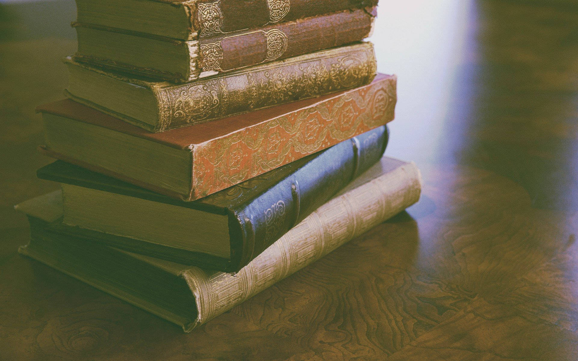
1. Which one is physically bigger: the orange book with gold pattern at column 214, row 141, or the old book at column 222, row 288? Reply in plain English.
The bigger of the two, the orange book with gold pattern at column 214, row 141 or the old book at column 222, row 288, is the old book.
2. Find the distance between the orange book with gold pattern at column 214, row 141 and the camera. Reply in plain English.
The image puts the orange book with gold pattern at column 214, row 141 at a depth of 514 mm.
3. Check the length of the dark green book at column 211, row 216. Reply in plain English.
Taking its longest dimension, the dark green book at column 211, row 216 measures about 203 mm.
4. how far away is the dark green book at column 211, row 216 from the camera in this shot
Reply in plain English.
The distance between the lens and the dark green book at column 211, row 216 is 516 mm.
